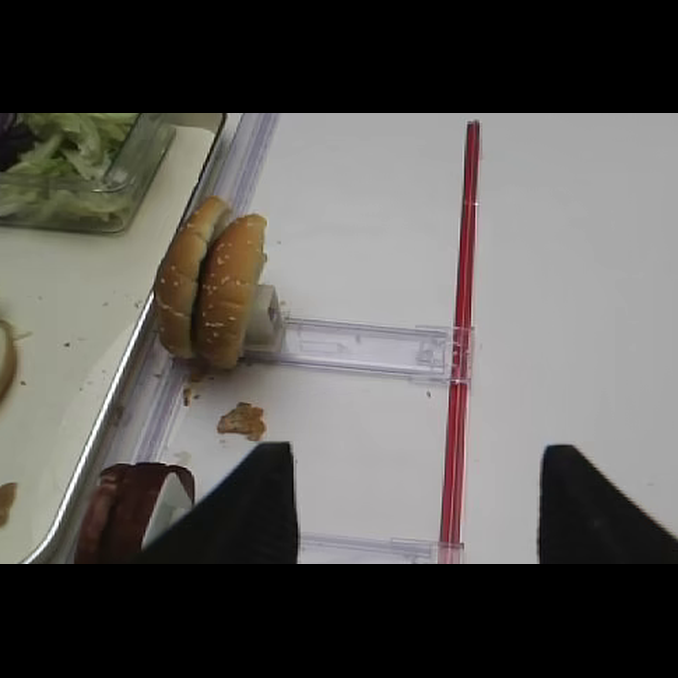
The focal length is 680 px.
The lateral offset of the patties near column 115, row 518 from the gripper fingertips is 5.0 in to the left.
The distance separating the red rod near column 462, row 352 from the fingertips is 11.6 in.
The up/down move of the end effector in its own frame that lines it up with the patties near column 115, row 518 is 4.8 in down.
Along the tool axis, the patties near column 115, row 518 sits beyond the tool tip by 5.2 in.
